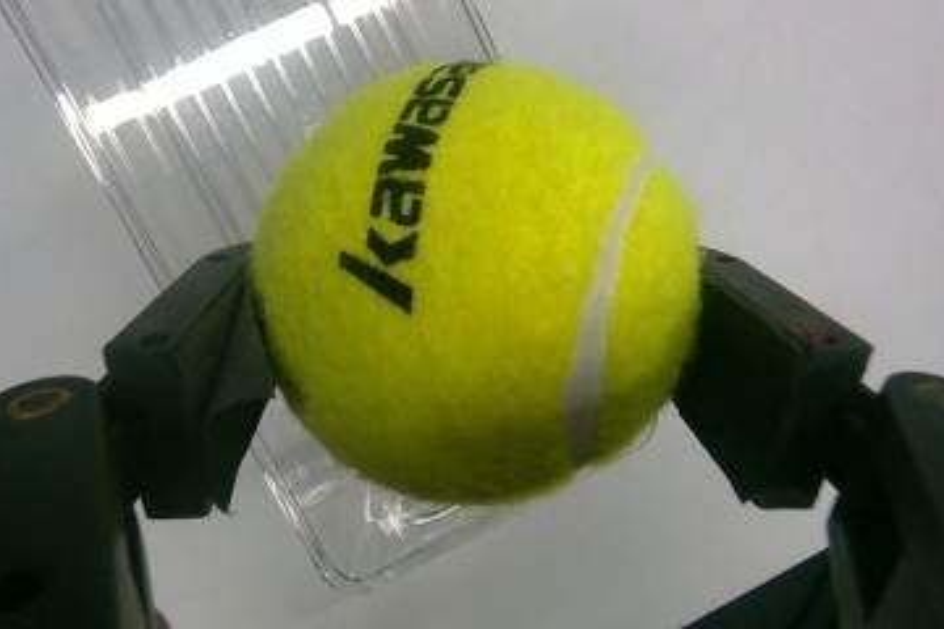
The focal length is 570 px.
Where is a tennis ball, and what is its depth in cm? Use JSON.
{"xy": [475, 255], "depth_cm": 7.1}
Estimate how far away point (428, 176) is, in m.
0.074
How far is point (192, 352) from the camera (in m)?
0.076
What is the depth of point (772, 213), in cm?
23.0
